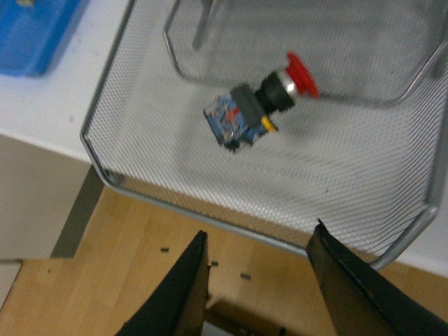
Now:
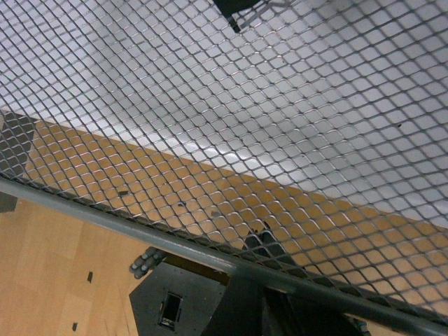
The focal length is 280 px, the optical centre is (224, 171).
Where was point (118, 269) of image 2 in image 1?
hidden
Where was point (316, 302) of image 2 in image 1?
on the gripper
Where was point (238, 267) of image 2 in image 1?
on the gripper
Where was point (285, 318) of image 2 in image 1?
on the gripper
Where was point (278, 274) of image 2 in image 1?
on the gripper
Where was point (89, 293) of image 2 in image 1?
out of view
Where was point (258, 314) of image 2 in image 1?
on the gripper
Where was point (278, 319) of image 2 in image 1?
on the gripper
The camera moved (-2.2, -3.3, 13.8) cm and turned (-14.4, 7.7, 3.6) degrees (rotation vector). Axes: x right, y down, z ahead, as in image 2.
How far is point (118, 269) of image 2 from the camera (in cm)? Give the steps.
In image 1: hidden, so can't triangulate
Estimated depth ≈ 95.5 cm
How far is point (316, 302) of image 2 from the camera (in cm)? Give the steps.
In image 1: it moves with the camera, so can't triangulate
Estimated depth ≈ 6.5 cm
